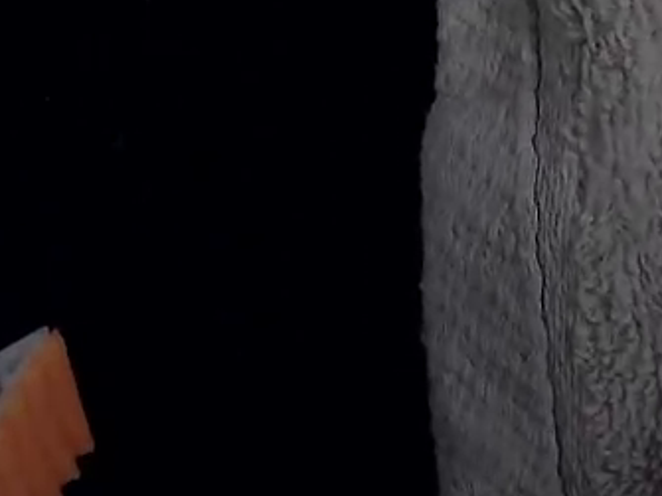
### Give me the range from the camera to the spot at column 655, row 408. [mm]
108 millimeters.

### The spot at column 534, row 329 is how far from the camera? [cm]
11.1 centimeters.

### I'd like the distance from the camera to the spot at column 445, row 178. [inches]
4.5 inches.

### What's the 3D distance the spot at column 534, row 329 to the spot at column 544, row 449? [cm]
1.3 centimeters.

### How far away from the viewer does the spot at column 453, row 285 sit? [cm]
11.3 centimeters.

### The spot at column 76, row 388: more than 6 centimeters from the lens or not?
Yep.

